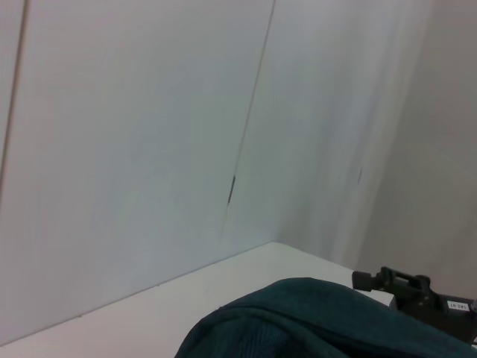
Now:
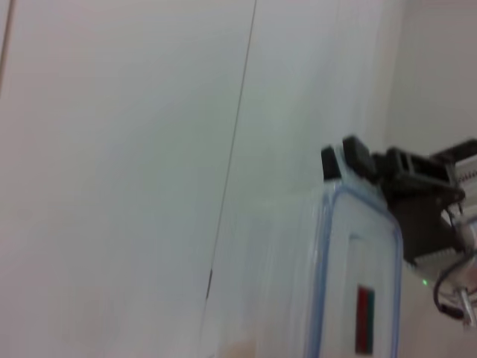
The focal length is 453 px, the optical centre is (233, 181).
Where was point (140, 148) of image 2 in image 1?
[171, 40]
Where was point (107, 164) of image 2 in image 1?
[138, 54]
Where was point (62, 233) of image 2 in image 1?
[94, 120]
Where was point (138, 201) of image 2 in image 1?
[167, 96]
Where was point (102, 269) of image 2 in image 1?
[132, 161]
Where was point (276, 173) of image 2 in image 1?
[306, 84]
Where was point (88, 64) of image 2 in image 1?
out of view
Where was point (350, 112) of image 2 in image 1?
[388, 26]
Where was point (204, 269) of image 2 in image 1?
[228, 173]
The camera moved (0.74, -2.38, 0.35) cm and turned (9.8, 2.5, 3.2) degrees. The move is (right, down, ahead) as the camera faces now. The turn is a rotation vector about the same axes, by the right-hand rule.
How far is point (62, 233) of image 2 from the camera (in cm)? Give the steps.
Match in image 1: (94, 120)
Lens distortion: small
With the camera's turn undone = (94, 120) rotated by (-9.8, -2.5, -3.2) degrees = (72, 206)
Disparity in y = 206 - 233 = -27 px
Pixels from centre = 206 - 181 = 25 px
Depth = (focal length × move down - pixels from centre × move ahead) / disparity = (453 × (-2.38) - 25 × 0.35) / (-27) = (-1078.14 - 8.75) / (-27) = -1086.89 / (-27) = 40.3 cm
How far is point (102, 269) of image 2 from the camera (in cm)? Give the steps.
Match in image 1: (132, 161)
Lens distortion: small
With the camera's turn undone = (132, 161) rotated by (-9.8, -2.5, -3.2) degrees = (111, 245)
Disparity in y = 245 - 269 = -24 px
Pixels from centre = 245 - 181 = 64 px
Depth = (focal length × move down - pixels from centre × move ahead) / disparity = (453 × (-2.38) - 64 × 0.35) / (-24) = (-1078.14 - 22.4) / (-24) = -1100.54 / (-24) = 45.9 cm
